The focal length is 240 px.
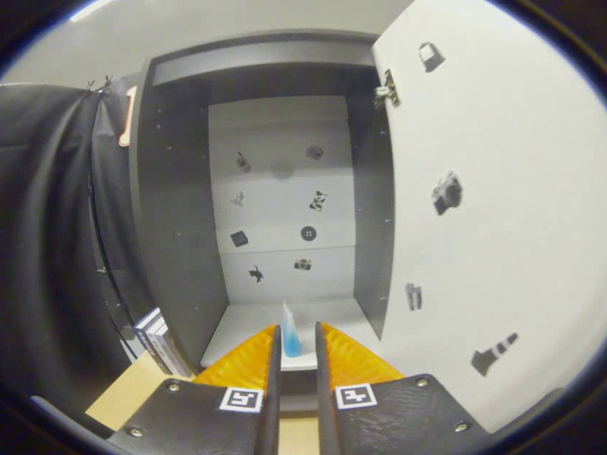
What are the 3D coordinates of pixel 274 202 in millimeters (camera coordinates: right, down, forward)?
(-70, -69, 568)

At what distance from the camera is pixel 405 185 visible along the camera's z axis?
0.275 metres

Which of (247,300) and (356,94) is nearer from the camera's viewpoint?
(356,94)

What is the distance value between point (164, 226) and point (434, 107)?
398 mm

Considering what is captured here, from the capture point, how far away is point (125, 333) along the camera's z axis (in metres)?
0.783

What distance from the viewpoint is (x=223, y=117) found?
508mm

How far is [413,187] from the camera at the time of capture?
253mm

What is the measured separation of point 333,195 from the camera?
0.573m

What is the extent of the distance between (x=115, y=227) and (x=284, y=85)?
2.693 ft

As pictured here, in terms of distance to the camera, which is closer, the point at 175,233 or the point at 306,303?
the point at 175,233

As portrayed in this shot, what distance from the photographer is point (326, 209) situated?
57.9cm

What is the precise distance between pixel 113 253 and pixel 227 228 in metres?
0.600

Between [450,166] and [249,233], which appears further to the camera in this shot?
[249,233]

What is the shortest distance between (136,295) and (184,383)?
97.8cm

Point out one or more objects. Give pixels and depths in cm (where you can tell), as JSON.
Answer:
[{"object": "cabinet door", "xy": [502, 202]}, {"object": "open cabinet", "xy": [279, 202], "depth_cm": 56.9}, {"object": "small blue bottle", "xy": [290, 334]}, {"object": "cabinet floor", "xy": [243, 327], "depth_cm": 48.5}]

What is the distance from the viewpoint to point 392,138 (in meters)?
0.286

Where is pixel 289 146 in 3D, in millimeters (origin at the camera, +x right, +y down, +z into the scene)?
(-34, -226, 540)

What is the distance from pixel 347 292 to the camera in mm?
618
